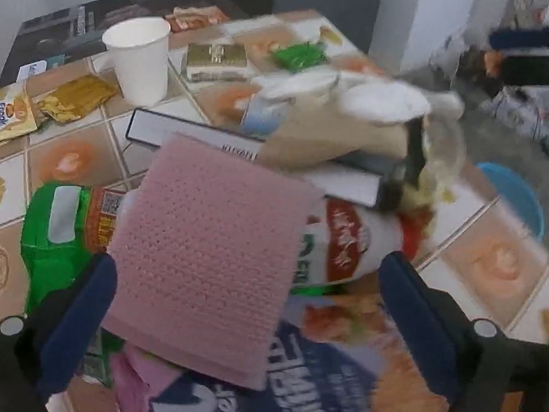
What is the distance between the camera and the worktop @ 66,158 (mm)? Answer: Around 318 millimeters
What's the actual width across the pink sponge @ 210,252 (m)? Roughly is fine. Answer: Around 0.08 meters
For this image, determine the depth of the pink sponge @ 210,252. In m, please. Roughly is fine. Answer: Around 0.15 meters
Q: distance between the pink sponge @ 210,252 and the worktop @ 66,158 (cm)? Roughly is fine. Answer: Around 24 centimeters
